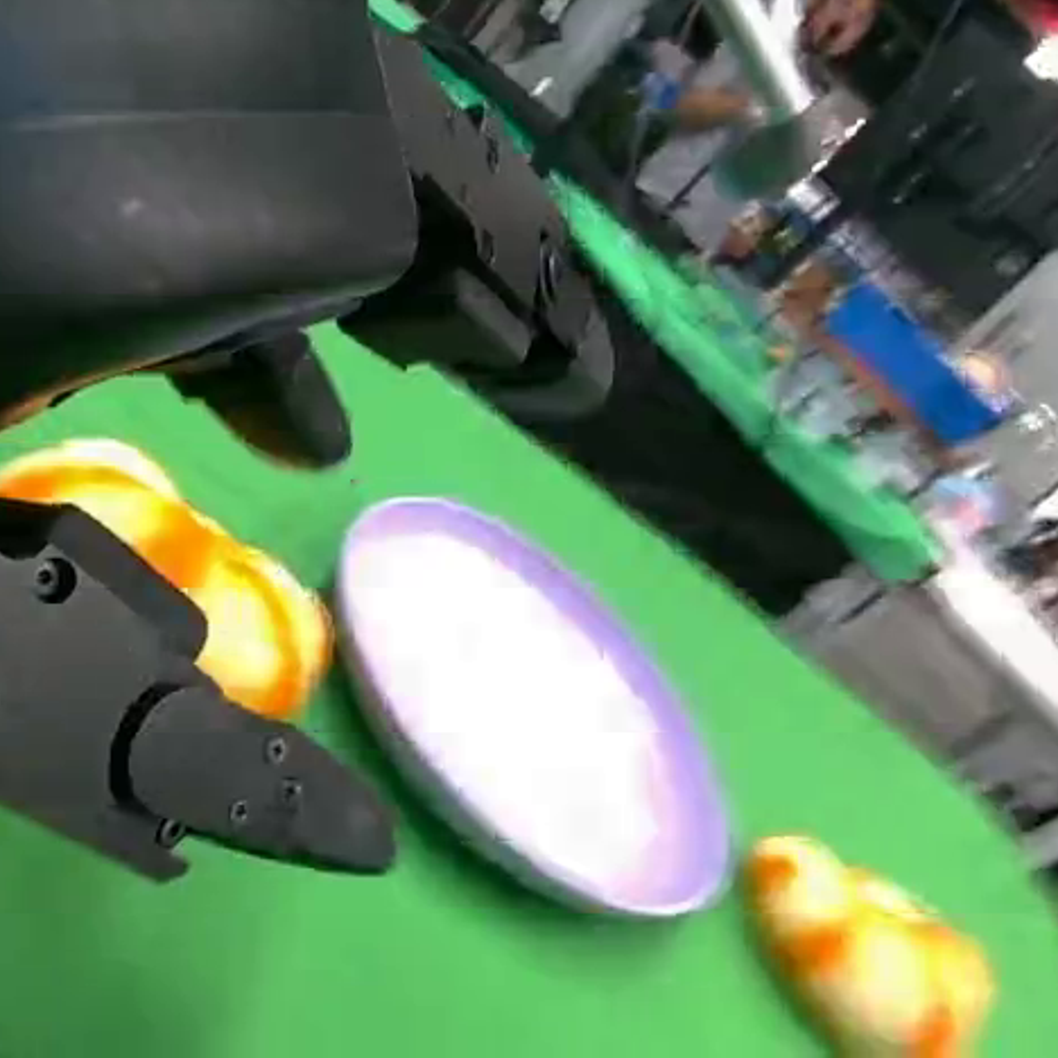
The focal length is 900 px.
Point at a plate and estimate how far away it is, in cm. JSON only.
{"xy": [527, 731], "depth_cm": 35.6}
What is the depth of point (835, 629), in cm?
107.1
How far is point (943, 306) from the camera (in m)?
2.037
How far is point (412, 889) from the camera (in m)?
0.263
